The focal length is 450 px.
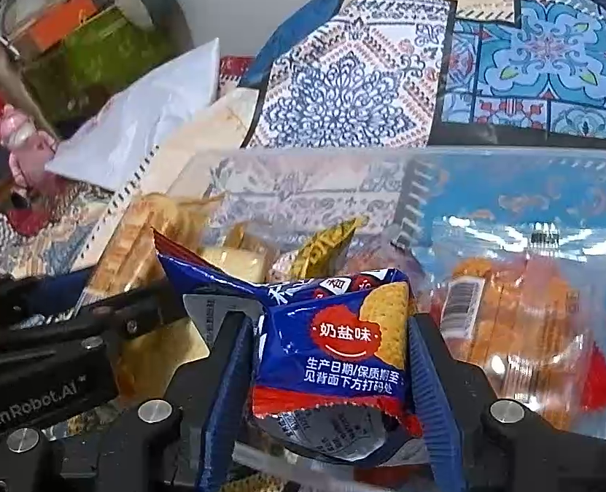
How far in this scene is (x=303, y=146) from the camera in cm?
38.0

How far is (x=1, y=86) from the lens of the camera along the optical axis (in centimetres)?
136.7

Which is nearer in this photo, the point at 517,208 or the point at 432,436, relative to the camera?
the point at 432,436

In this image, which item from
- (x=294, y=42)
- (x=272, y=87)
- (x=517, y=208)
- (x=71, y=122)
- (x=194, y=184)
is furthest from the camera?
(x=71, y=122)

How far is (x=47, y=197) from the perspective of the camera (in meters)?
0.872

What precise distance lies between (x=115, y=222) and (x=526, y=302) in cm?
35.2

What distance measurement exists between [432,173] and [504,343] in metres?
0.173

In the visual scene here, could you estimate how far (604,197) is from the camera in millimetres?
166

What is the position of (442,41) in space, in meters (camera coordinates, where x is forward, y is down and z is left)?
(0.372, -0.187, -0.128)

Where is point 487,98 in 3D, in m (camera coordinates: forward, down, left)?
(0.349, -0.125, -0.158)

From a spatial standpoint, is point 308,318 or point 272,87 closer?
point 308,318

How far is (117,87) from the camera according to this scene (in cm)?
138.2

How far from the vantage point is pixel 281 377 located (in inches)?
4.09

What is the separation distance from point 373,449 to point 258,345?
0.041m

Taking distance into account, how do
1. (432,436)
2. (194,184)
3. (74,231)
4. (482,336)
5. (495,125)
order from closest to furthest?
1. (432,436)
2. (482,336)
3. (495,125)
4. (194,184)
5. (74,231)

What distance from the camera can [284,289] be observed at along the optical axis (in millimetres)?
123

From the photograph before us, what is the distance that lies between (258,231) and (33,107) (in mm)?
1618

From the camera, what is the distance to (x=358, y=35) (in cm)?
40.7

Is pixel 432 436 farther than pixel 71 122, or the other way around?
pixel 71 122

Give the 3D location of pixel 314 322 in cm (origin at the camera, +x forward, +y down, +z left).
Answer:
(11.3, 1.9, -0.3)

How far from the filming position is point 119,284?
18.9 centimetres

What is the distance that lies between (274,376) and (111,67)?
5.009ft

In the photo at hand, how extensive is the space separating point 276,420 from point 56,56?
1.539 m
